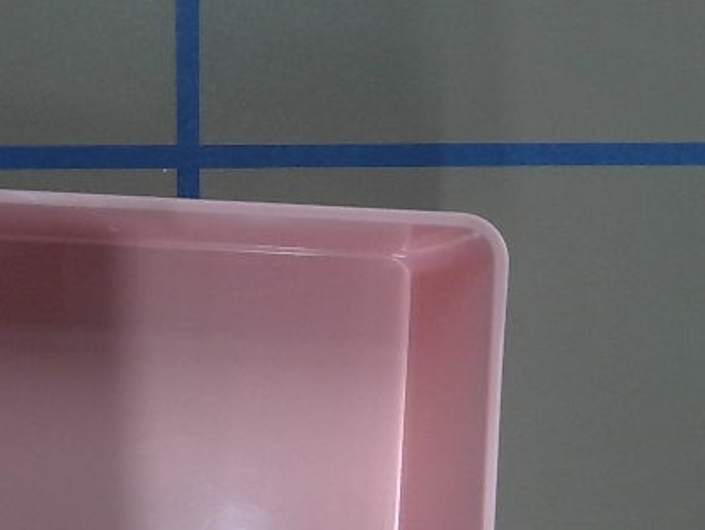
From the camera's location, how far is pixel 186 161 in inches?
13.44

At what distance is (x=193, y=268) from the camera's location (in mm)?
338

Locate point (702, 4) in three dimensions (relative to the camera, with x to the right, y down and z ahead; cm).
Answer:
(15.4, -11.5, 36.6)

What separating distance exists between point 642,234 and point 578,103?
0.213 feet

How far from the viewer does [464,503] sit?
0.876 ft

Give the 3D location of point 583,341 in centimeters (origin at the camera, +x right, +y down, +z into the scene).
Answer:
(10.2, 3.4, 35.8)

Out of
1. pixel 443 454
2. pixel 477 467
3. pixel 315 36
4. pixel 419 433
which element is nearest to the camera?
pixel 477 467

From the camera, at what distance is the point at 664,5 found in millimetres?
364

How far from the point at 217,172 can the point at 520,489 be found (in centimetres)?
19.4

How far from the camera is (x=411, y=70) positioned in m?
0.352

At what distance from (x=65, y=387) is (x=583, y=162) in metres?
0.248

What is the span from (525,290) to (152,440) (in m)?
0.177

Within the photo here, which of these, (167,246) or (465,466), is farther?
(167,246)

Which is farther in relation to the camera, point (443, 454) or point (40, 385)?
point (40, 385)

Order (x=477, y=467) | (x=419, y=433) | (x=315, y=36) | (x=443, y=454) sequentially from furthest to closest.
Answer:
(x=315, y=36), (x=419, y=433), (x=443, y=454), (x=477, y=467)

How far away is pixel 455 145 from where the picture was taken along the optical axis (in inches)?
13.92

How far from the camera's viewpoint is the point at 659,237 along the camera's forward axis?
14.27 inches

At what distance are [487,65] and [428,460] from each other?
0.173 metres

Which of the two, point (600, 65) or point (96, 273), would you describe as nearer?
point (96, 273)

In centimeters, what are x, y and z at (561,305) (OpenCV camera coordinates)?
(9.2, 1.8, 35.7)

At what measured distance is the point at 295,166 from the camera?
1.136 ft

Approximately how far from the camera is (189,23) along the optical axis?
34.2cm

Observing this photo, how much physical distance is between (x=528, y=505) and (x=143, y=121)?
240 mm
